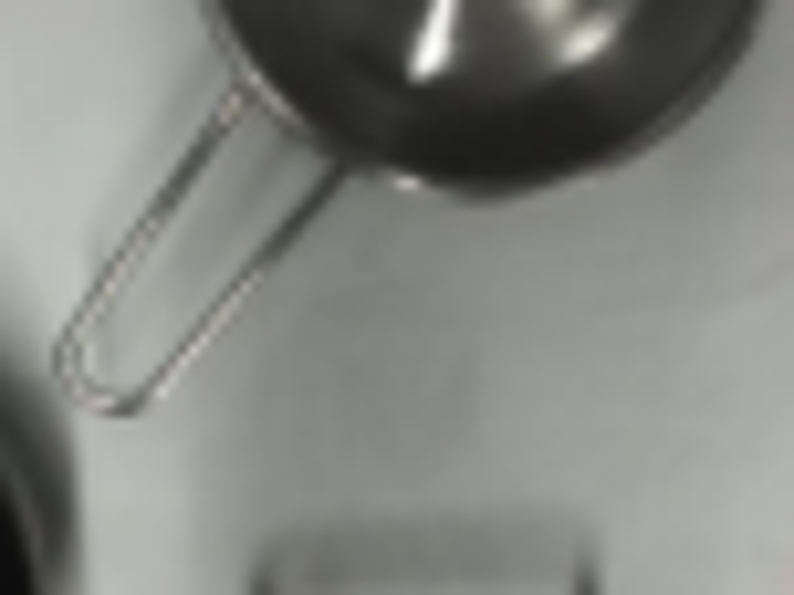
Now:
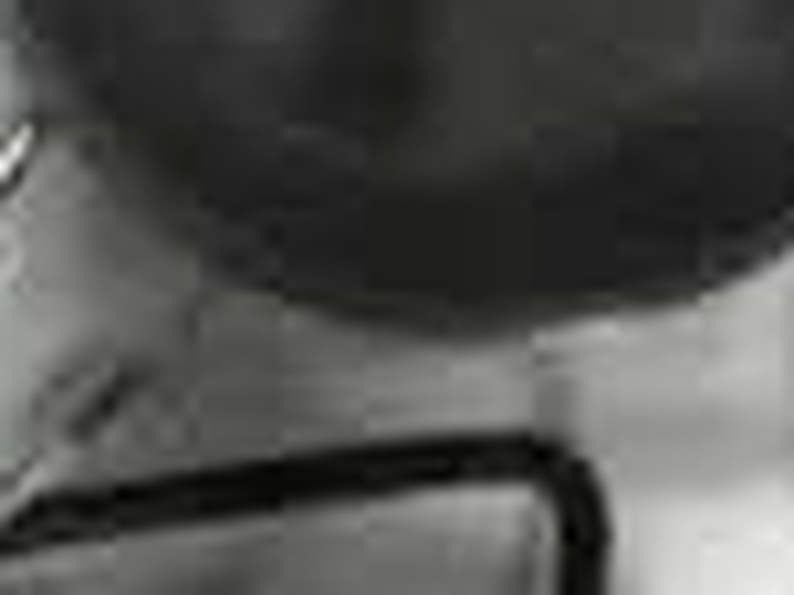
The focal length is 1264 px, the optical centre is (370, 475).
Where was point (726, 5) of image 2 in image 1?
out of view
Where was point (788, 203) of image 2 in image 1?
[654, 117]
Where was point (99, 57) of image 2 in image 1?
[270, 53]
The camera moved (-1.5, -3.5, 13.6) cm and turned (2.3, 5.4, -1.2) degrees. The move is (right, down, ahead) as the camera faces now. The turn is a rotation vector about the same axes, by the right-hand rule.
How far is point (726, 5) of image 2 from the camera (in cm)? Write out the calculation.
Same point in image 1: out of view, so can't triangulate
Depth ≈ 19.5 cm
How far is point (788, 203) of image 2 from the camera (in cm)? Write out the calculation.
Same point in image 1: (654, 117)
Lens distortion: small
With the camera's turn undone = (654, 117) rotated by (-2.3, -5.4, 1.2) degrees = (536, 181)
Shift in x = 536 − 788 = -252 px
Pixels from centre = 536 − 370 = 166 px
Depth = (focal length × move right − pixels from centre × move ahead) ÷ shift = (1264 × (-1.5) − 166 × 13.6) ÷ (-252) = (-1896 − 2257.6) ÷ (-252) = -4153.6 ÷ (-252) = 16.5 cm
